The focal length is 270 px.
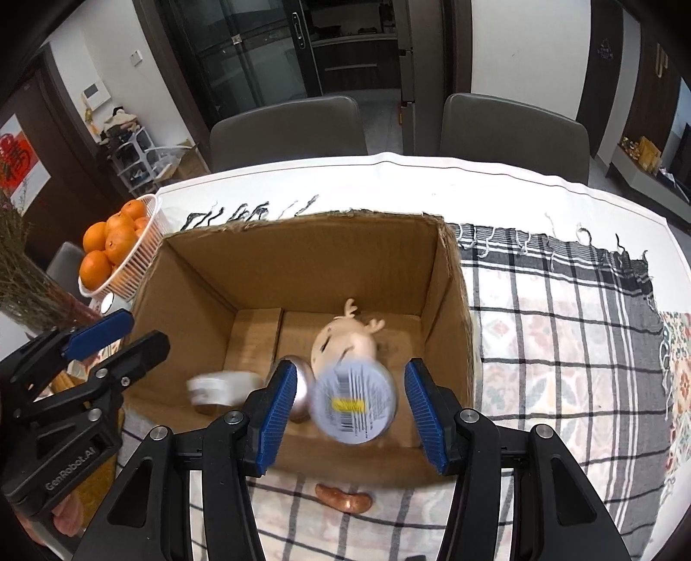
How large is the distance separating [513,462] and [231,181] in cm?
60.6

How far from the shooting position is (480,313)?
10.71 inches

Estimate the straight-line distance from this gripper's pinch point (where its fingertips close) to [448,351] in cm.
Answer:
6.0

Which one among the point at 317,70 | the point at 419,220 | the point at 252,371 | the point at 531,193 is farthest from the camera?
the point at 317,70

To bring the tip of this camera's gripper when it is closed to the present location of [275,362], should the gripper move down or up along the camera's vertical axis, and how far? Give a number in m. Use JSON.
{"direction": "down", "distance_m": 0.033}

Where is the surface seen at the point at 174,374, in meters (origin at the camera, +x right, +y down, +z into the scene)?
(-0.161, 0.071, 0.199)

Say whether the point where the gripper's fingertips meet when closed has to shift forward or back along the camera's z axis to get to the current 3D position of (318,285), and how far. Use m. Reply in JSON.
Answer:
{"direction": "forward", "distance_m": 0.109}

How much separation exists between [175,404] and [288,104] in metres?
0.54

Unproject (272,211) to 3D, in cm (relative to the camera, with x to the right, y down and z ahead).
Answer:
(-12.5, -14.0, 40.8)

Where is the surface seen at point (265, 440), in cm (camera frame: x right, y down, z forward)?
(-2.6, 4.4, 7.0)

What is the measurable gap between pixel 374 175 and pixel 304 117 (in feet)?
0.66

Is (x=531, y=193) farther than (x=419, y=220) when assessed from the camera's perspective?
Yes

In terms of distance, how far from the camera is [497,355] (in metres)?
0.25

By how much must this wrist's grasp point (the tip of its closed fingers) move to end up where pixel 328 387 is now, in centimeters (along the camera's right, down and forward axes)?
(-1.6, 2.7, 5.1)

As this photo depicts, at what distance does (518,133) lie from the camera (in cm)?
38.2

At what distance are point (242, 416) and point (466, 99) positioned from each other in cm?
58.5

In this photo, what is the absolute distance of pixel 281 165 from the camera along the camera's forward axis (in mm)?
485

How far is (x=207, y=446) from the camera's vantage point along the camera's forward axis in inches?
2.34

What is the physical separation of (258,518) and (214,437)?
0.778 feet

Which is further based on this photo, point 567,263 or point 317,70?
point 317,70

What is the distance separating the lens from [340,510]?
0.19 m

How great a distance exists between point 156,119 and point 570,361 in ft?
6.69

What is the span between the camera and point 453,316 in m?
0.14

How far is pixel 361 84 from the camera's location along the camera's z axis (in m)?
2.30

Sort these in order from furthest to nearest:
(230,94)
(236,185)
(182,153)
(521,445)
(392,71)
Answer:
(392,71)
(182,153)
(230,94)
(236,185)
(521,445)

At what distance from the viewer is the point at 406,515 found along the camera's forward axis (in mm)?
183

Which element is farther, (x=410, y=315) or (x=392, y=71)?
(x=392, y=71)
